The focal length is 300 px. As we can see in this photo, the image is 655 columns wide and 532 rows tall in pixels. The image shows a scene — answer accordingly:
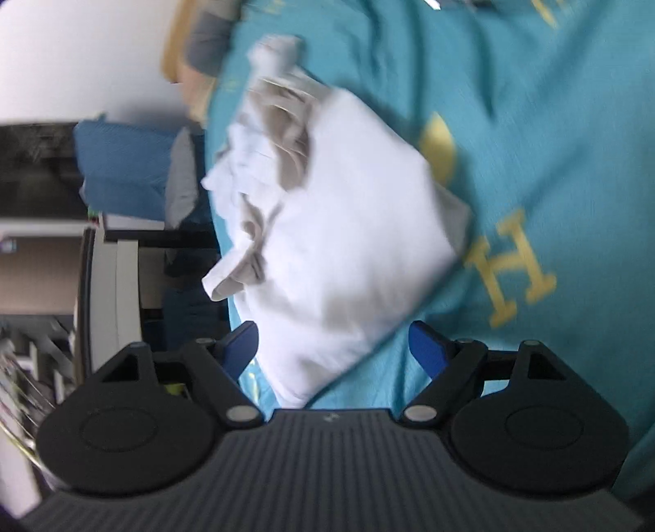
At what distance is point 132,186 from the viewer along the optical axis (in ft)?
4.060

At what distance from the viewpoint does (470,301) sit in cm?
14.3

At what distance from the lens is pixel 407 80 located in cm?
17.7

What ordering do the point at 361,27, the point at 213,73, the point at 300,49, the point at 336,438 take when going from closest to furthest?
the point at 336,438, the point at 361,27, the point at 300,49, the point at 213,73

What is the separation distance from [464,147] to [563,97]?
6.3cm

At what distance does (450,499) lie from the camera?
0.034m

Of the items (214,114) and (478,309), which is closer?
(478,309)

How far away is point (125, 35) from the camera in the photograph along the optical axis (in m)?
0.686

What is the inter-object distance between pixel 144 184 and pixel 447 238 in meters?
1.500

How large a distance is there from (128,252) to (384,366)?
0.964 metres

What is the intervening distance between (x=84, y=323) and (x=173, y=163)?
0.680 metres

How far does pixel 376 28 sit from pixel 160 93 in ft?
3.941

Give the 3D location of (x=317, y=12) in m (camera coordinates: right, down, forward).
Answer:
(-0.019, -0.294, 0.278)

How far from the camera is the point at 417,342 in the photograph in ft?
0.397

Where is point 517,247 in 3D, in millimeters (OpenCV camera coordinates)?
(86, -5, 124)

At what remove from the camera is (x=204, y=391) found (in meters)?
0.064

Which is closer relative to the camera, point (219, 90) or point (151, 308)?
point (219, 90)

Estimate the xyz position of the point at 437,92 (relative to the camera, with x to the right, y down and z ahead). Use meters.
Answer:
(0.065, -0.103, 0.162)

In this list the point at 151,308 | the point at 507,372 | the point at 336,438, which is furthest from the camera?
the point at 151,308

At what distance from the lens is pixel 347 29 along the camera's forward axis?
0.757 feet

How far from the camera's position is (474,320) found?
141 mm

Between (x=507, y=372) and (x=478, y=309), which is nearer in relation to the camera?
(x=507, y=372)

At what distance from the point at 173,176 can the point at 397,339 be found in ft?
3.629
